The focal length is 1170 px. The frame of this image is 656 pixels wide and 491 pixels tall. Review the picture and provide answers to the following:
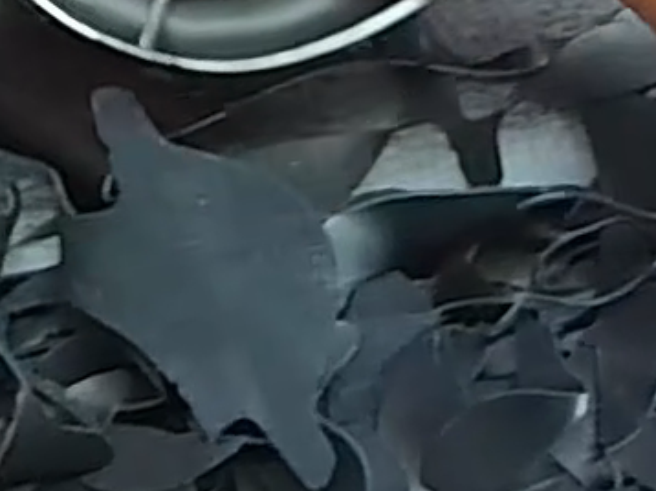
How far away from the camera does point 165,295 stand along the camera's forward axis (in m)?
0.412

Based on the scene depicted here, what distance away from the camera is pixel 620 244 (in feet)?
1.589

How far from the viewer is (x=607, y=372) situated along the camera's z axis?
475 mm

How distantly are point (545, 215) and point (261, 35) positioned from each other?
13.9 cm

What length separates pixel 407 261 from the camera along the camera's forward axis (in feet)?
1.537

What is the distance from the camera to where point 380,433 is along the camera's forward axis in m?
0.454

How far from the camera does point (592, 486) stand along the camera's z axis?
18.47 inches

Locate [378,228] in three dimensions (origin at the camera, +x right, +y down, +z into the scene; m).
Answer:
(0.019, -0.006, 0.450)

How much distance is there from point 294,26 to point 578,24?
0.410 ft

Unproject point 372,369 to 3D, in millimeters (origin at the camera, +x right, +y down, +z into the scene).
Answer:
(18, 49, 461)

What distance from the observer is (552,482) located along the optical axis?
46.9cm

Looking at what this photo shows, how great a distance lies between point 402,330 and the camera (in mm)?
463

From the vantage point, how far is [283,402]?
0.420 meters

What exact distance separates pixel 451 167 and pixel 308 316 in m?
0.084

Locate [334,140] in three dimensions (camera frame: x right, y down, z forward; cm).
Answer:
(0.2, -4.0, 45.9)

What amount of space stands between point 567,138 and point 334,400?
13.9 cm
